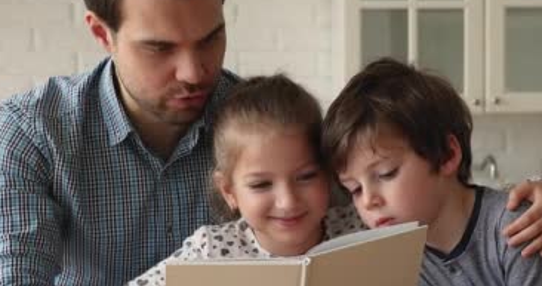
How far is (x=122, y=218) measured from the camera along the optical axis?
237 centimetres

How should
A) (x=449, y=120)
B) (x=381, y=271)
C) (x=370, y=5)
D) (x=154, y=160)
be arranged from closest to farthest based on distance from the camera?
(x=381, y=271)
(x=449, y=120)
(x=154, y=160)
(x=370, y=5)

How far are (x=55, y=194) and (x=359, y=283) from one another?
84 cm

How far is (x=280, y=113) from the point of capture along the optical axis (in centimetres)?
205

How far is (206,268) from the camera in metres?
1.53

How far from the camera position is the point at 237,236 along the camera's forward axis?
215cm

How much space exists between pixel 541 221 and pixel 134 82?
31.4 inches

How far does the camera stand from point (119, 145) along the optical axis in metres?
2.37

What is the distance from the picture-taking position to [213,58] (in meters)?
2.22

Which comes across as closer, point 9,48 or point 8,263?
point 8,263

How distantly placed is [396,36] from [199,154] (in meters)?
1.65

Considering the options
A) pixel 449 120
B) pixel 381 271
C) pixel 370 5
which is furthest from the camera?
pixel 370 5

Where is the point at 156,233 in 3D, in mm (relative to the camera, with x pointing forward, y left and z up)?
(2396, 216, -170)

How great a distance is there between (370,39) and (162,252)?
5.50 ft

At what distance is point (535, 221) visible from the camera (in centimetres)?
182

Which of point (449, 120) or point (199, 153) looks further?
point (199, 153)

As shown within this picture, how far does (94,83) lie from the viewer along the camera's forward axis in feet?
8.00

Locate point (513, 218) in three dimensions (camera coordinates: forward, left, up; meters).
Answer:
(1.86, -0.35, -0.11)

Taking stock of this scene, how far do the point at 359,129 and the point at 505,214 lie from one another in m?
0.25

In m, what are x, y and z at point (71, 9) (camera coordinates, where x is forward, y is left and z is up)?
(4.21, 0.66, 0.44)

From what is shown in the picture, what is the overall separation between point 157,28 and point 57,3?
2.12 meters

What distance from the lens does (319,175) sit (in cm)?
206
